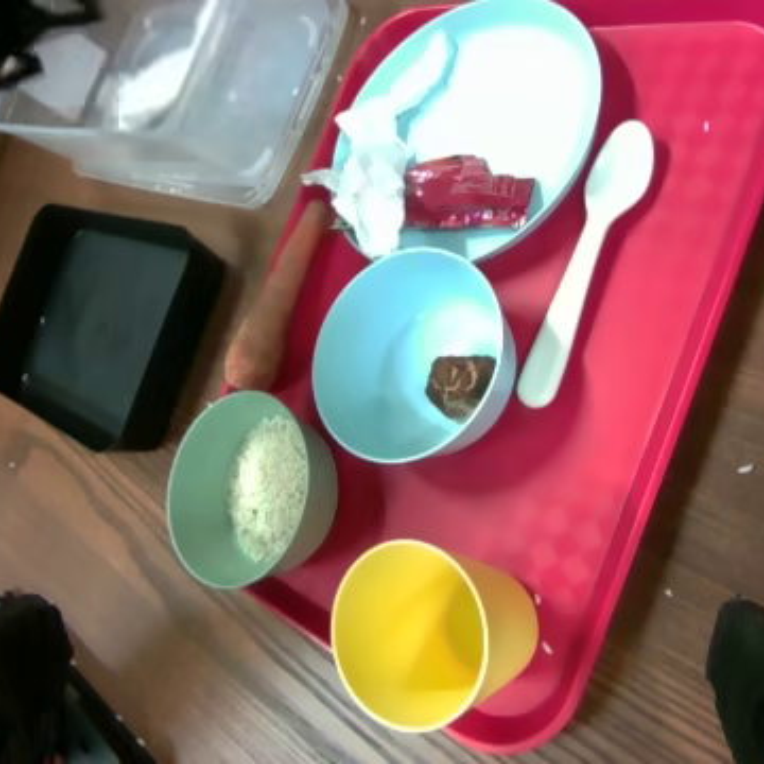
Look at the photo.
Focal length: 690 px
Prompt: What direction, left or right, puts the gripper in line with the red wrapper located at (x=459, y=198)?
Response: right

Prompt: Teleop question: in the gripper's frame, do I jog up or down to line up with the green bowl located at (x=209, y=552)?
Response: down

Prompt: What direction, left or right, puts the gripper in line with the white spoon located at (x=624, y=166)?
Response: right

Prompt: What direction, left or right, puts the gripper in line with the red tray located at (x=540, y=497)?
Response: right

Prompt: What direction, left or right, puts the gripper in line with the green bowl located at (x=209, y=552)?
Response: left

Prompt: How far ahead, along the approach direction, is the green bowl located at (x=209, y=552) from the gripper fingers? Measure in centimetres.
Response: 28.5 cm

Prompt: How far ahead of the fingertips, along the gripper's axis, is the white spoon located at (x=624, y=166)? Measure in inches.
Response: 12.0 in

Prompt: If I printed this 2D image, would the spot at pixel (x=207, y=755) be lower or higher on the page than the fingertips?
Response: lower

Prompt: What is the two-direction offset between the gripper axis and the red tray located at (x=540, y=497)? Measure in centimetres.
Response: right: 7.9 cm, down: 13.1 cm

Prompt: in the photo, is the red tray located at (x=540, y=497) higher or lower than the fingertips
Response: higher

